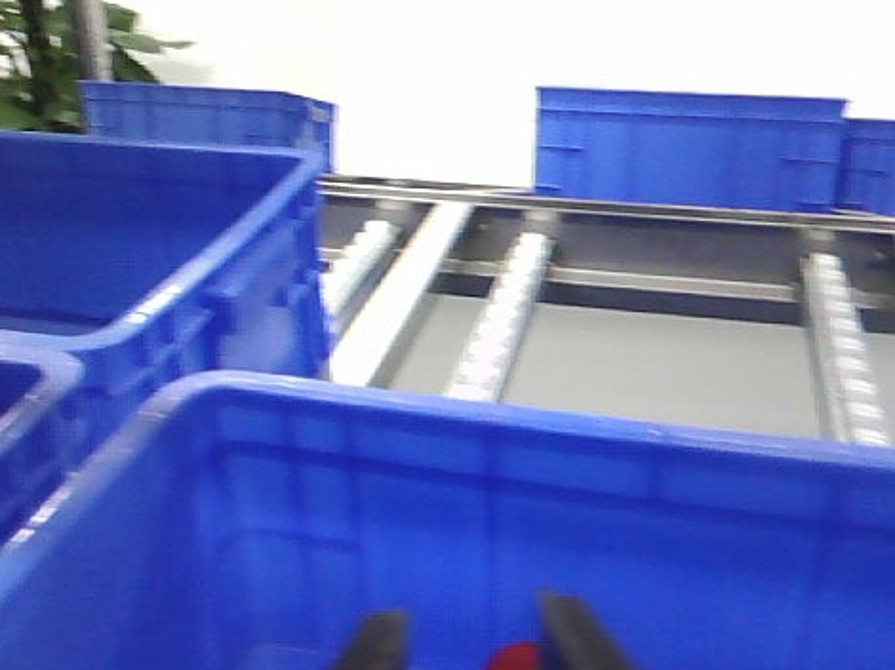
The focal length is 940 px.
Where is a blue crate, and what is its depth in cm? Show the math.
Position in the image: (625, 145)
Edges: (538, 142), (839, 156)
Span in the image = √((839 − 538)² + (156 − 142)²) = 301 px
Actual span ≈ 41.9 cm
Depth = focal length × actual span / span in the image = 940 × 41.9 / 301 = 130.9 cm
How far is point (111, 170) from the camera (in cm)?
73.8
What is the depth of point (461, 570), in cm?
43.8
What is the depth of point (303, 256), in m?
0.676
